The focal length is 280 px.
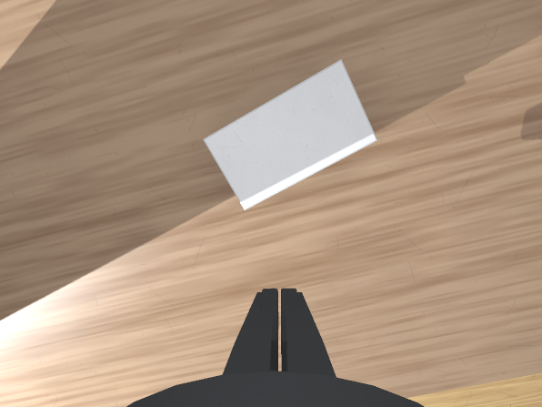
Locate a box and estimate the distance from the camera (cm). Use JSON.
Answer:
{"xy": [292, 136], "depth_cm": 13.2}

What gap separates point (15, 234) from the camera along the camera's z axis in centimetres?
18.0

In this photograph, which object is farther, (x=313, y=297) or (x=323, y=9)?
(x=313, y=297)

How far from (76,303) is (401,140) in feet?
0.767

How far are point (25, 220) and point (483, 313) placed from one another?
302 millimetres

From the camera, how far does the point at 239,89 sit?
15.3cm

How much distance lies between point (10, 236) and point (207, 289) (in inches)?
5.13

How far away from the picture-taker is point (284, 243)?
17.6cm

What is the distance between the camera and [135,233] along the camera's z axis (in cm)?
17.7

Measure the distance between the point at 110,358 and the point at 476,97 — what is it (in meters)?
0.288

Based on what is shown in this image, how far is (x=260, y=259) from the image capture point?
0.587ft

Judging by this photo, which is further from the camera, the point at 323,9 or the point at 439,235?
the point at 439,235

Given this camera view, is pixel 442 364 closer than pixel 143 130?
No

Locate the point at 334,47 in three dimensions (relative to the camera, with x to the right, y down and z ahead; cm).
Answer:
(3.4, -8.3, 14.7)

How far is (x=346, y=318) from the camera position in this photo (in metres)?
0.188

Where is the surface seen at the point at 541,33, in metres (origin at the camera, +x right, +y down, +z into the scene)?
(0.141, -0.089, 0.142)

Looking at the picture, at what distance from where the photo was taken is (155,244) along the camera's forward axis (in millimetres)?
178

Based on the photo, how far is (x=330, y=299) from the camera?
18.5 cm
